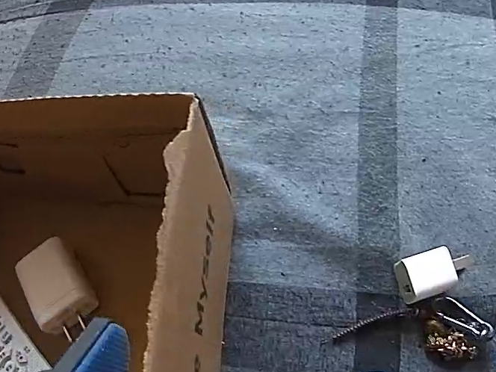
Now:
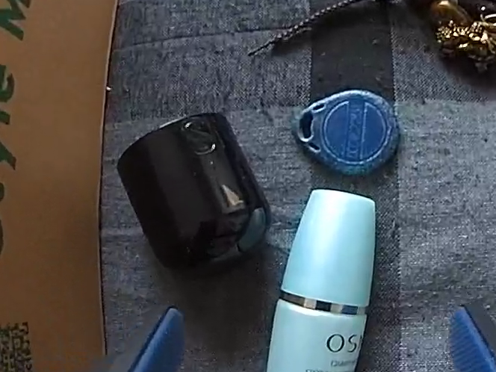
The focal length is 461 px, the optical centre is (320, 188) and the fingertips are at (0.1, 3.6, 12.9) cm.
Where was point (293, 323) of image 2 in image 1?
out of view
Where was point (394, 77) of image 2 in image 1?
[400, 364]
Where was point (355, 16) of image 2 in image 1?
[382, 323]
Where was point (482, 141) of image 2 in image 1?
out of view
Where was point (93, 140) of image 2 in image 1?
out of view
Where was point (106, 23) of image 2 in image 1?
[223, 297]
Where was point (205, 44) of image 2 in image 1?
[291, 329]
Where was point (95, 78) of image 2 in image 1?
[219, 338]
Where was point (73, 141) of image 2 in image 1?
out of view
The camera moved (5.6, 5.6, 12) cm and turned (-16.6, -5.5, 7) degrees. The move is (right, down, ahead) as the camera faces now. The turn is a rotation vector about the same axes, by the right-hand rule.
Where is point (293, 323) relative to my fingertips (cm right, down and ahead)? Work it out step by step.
In image 1: out of view, so can't triangulate
Depth ~ 12.1 cm
Right of the camera ~ -0.7 cm
Down from the camera ~ 3.7 cm
Offset = (right, down, depth) - fingertips = (-0.7, 3.7, 12.1) - (0.1, 3.6, 12.9) = (-0.8, 0.1, -0.8) cm
Between the fingers? yes
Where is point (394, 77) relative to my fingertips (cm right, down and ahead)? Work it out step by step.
In image 1: (400, 364)
Lens distortion: too large to triangulate
Depth ~ 14.7 cm
Right of the camera ~ 2.4 cm
Down from the camera ~ -3.7 cm
Offset = (right, down, depth) - fingertips = (2.4, -3.7, 14.7) - (0.1, 3.6, 12.9) = (2.3, -7.3, 1.8) cm
Between the fingers? no
